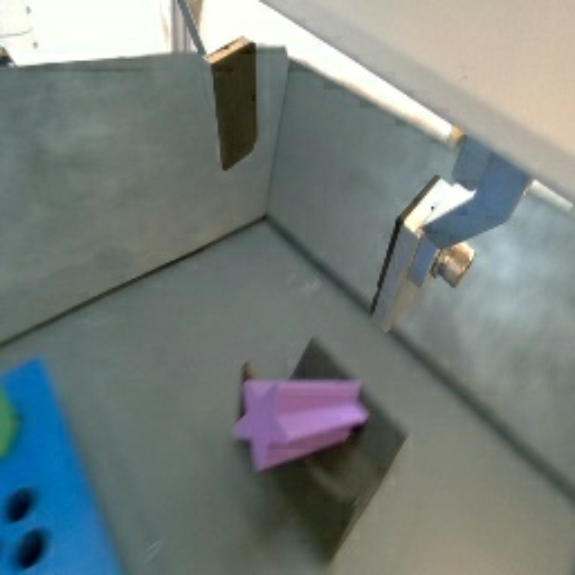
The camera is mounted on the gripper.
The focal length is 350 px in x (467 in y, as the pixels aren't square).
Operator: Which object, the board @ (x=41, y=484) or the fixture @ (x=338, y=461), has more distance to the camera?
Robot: the fixture
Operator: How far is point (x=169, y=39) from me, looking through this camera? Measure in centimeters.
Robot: 96 cm
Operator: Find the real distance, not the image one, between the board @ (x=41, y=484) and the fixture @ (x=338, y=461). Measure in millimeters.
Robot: 239 mm
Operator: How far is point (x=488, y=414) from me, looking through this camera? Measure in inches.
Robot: 16 in
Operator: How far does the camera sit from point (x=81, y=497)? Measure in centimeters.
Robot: 24 cm
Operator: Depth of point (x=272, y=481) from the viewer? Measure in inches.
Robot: 13 in
